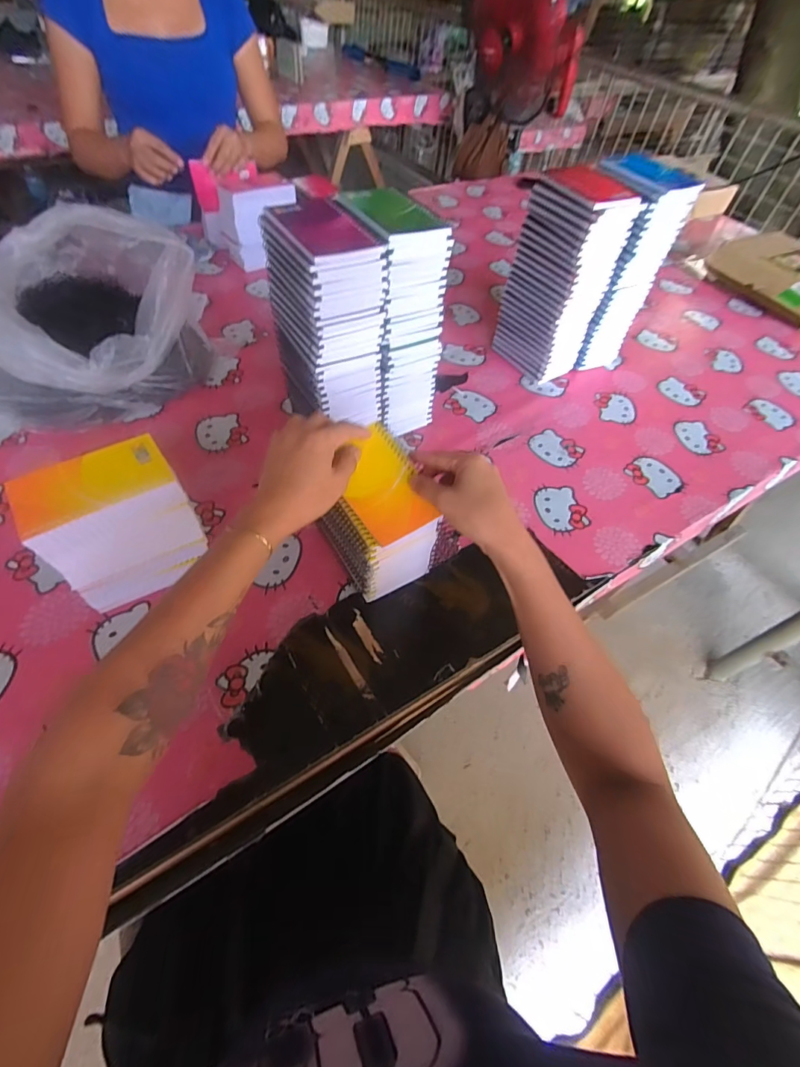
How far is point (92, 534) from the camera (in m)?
0.442
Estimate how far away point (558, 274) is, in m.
0.713
